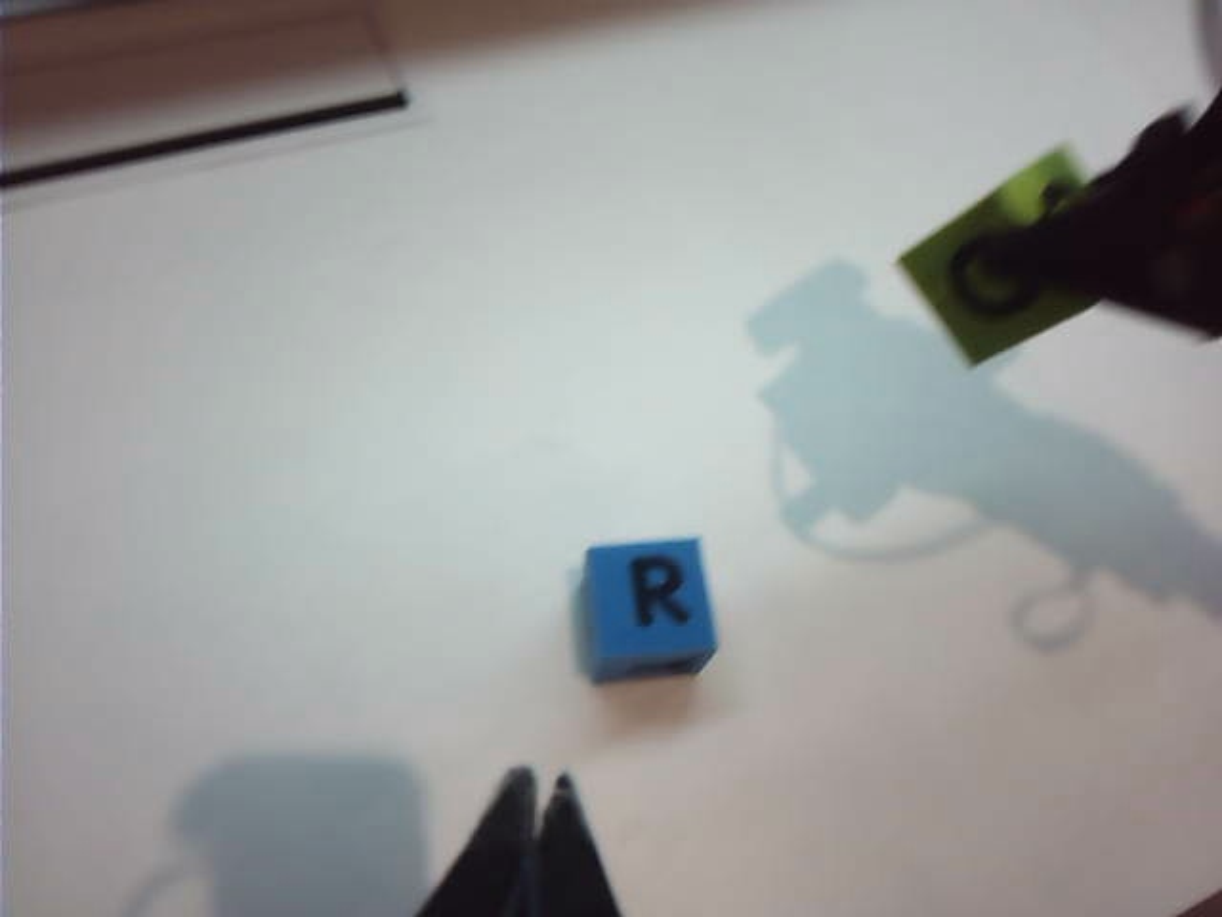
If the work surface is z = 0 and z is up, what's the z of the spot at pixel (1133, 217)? About 22.1cm.
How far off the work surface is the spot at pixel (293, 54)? About 0.0cm.
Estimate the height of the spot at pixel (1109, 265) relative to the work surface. About 20.6cm.
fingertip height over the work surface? About 29.8cm.
